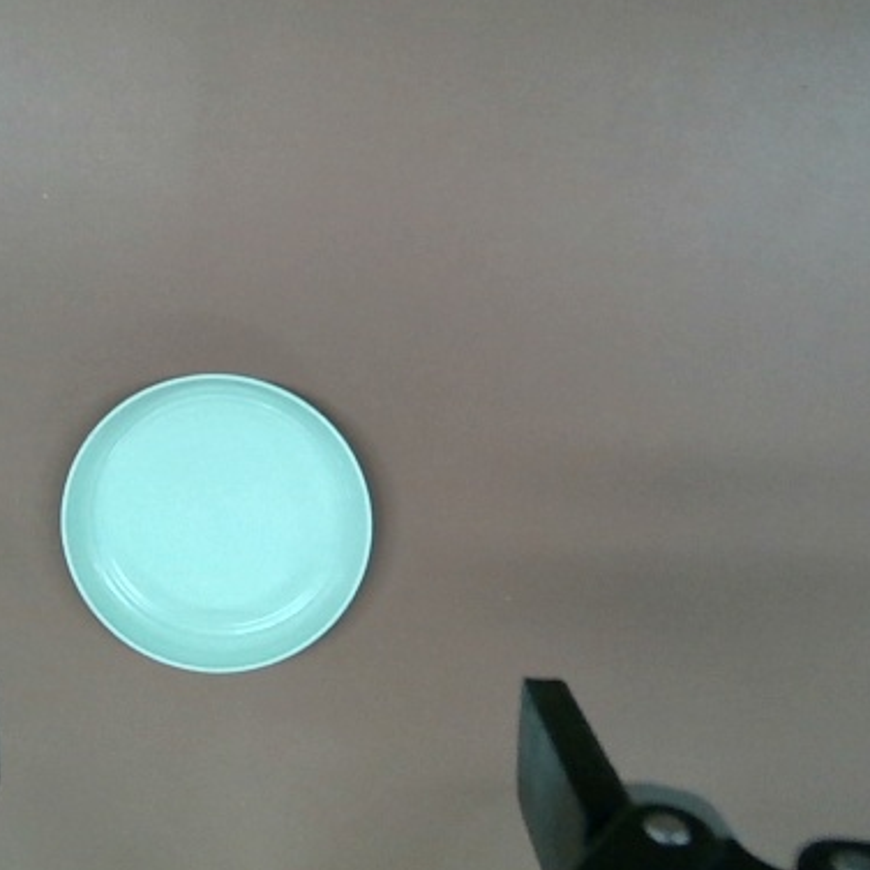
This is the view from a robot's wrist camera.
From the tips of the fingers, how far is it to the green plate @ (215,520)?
43.2 centimetres.
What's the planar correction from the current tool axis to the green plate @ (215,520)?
Left: 5.7 centimetres, then down: 8.6 centimetres.
